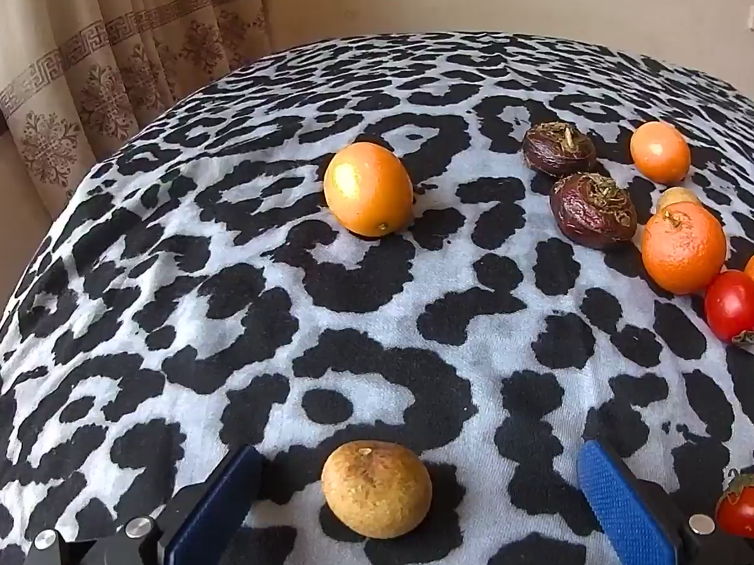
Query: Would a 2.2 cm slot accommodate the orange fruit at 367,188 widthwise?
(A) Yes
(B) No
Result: B
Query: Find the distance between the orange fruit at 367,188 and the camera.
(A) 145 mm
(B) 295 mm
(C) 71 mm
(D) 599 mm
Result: A
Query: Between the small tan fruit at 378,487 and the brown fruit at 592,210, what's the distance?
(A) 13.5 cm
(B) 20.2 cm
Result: A
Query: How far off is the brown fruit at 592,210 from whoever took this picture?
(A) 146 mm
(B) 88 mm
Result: A
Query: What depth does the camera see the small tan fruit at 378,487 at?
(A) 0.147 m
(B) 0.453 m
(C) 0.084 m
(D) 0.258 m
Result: C
